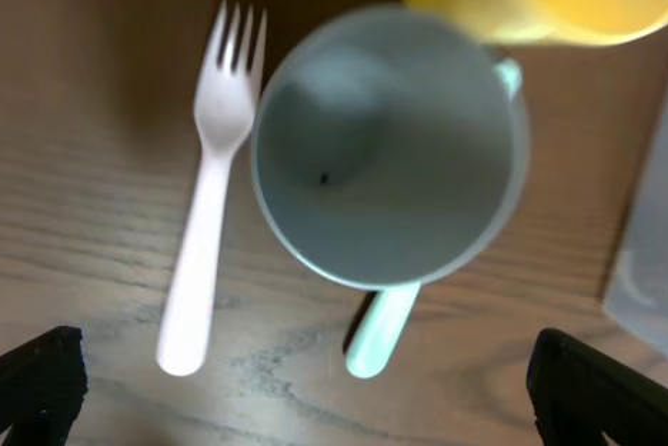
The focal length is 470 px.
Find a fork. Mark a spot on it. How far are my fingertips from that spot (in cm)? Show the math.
Where the fingertips would meet: pixel (295, 353), depth ≈ 9.5 cm
Fork: pixel (229, 82), depth ≈ 19.0 cm
Forward = object depth - fingertip depth = 19.0 - 9.5 = 9.5 cm
Right of the fingertips ≈ -2.8 cm
Down from the fingertips ≈ -7.8 cm
Distance = sqrt(forward^2 + right^2 + down^2) = sqrt(9.5^2 + (-2.8)^2 + (-7.8)^2) = 12.6 cm
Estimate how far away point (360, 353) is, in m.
0.223
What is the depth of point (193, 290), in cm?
20.4
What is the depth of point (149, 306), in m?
0.206
